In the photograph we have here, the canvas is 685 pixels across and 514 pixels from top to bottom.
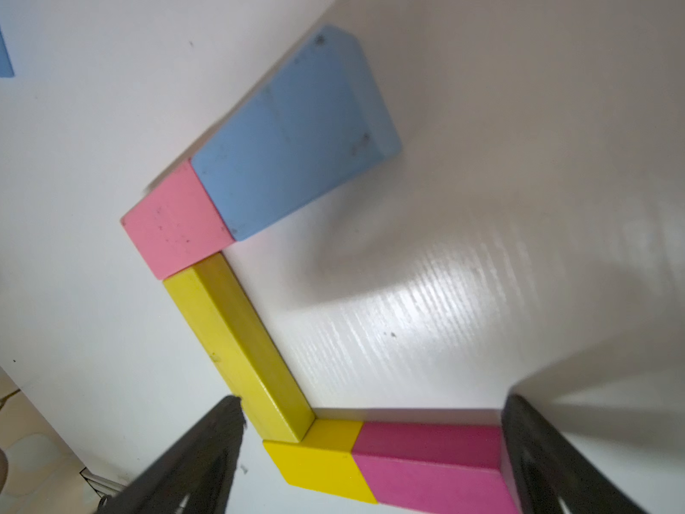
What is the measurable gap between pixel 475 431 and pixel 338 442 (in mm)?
59

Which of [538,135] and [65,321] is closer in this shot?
[538,135]

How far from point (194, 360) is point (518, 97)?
0.191 metres

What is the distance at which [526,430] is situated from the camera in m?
0.077

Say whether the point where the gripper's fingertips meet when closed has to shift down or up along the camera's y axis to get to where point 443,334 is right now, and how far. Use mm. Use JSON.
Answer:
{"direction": "up", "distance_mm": 26}

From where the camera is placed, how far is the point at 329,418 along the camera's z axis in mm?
140

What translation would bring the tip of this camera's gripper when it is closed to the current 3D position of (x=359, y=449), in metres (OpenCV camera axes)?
(-0.002, 0.025, 0.024)

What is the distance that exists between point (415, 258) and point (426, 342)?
2.9 cm

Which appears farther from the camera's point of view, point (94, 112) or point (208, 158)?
point (94, 112)

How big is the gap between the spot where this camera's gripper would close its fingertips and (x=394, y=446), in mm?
28

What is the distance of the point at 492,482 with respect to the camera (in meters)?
0.090

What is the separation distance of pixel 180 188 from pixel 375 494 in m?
0.136

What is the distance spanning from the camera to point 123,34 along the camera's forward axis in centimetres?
10.7

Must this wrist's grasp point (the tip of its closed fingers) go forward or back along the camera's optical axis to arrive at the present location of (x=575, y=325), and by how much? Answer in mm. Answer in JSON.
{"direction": "back", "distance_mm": 23}

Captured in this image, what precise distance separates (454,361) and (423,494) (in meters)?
0.054

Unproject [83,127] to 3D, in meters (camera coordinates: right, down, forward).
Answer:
(-0.114, -0.053, 0.138)

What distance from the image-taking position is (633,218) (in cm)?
5.9

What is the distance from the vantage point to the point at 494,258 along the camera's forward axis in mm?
76

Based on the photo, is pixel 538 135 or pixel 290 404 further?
pixel 290 404

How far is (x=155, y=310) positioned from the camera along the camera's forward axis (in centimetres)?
17.3

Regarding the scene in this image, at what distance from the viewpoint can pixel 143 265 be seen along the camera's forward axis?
0.160 m

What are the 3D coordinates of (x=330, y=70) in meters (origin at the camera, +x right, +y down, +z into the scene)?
(-0.002, -0.039, 0.064)

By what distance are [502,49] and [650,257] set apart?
0.182 feet

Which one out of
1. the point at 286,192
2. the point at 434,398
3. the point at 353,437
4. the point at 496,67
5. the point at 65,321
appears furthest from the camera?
the point at 65,321

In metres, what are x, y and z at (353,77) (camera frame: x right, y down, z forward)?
(0.003, -0.038, 0.066)

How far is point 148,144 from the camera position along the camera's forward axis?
4.85 inches

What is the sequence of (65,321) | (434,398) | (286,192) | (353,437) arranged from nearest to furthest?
(286,192) < (434,398) < (353,437) < (65,321)
